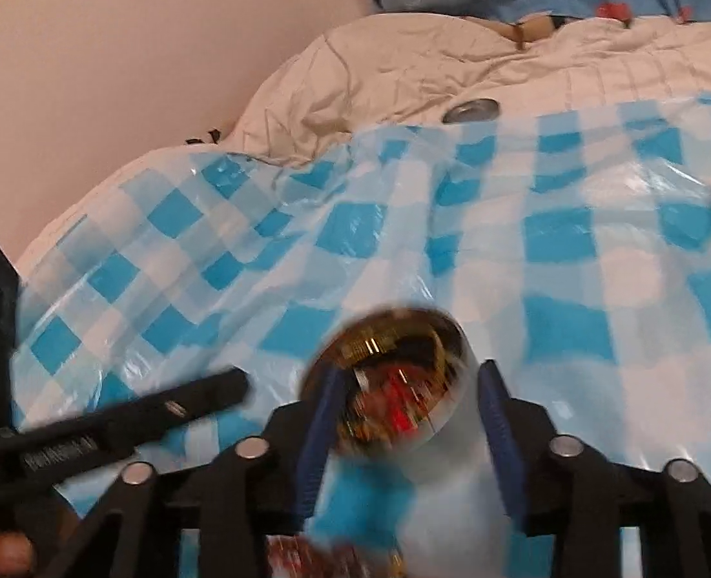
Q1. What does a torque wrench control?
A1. How tightly a bolt is turned

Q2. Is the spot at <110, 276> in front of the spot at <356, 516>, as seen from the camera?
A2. No

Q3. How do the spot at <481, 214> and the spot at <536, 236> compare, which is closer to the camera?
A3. spot at <536, 236>

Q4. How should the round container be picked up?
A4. Grip it gently by its sides and keep it upright so the contents don't spill.

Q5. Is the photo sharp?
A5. No, it's blurry

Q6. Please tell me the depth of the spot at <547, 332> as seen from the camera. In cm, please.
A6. 19.8

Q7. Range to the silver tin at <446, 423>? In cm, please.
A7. 16.5

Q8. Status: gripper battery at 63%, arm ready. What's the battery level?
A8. 63%

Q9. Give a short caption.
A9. Gripper reaching for a filled round container

